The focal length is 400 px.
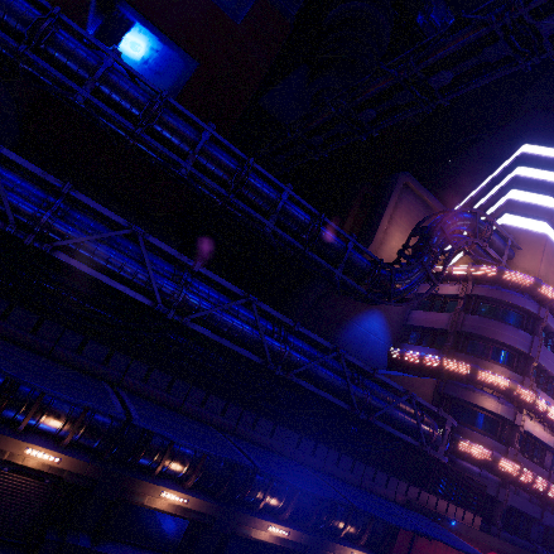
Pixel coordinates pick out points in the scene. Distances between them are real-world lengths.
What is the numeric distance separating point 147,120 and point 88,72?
9.56 feet

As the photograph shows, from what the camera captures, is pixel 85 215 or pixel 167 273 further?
pixel 167 273

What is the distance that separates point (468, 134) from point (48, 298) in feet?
180

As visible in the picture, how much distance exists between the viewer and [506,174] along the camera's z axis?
35259mm

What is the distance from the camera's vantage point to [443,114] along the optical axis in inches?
2302

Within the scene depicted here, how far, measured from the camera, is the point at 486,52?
53.3ft

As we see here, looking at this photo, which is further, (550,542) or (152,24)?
(550,542)

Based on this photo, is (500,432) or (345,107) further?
(500,432)

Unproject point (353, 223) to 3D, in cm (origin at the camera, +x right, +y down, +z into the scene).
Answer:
(746, -533, 3874)

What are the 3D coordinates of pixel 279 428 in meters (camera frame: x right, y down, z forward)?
(0.11, 6.48, 18.36)

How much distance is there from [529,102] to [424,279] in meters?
63.3

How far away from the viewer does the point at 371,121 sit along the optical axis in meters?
23.6

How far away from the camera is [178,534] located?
16908mm

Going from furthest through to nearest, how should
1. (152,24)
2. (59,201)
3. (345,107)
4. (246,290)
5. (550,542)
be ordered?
(246,290)
(550,542)
(152,24)
(345,107)
(59,201)

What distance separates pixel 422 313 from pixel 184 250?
21772 mm

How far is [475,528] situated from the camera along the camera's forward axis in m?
25.1

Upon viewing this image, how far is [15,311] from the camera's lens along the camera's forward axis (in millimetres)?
13285

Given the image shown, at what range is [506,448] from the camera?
2708 centimetres

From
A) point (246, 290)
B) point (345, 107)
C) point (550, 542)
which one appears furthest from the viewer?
point (246, 290)

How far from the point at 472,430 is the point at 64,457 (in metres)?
24.1

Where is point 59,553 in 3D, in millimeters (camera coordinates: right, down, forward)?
(-7052, 8863, 14048)

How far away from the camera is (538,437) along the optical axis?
28.9 meters

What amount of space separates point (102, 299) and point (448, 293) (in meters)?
26.8
